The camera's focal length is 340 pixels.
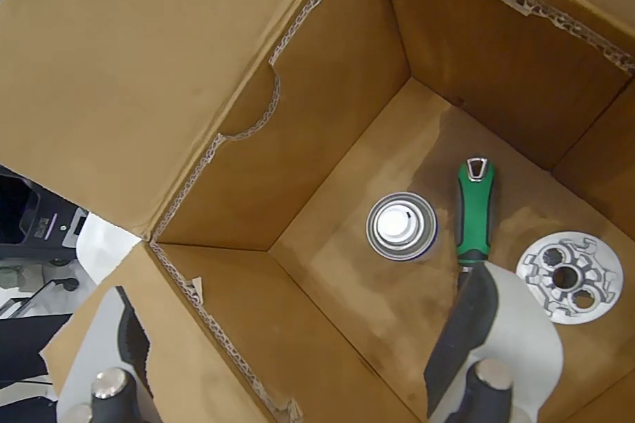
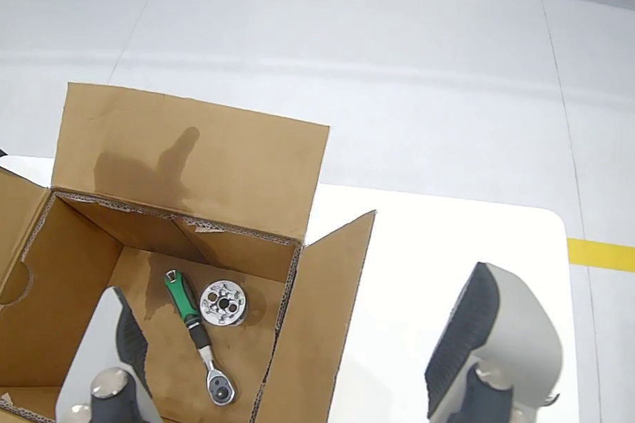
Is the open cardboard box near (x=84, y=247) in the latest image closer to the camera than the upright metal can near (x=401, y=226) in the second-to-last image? Nope.
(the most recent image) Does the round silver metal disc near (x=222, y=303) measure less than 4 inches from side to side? Yep.
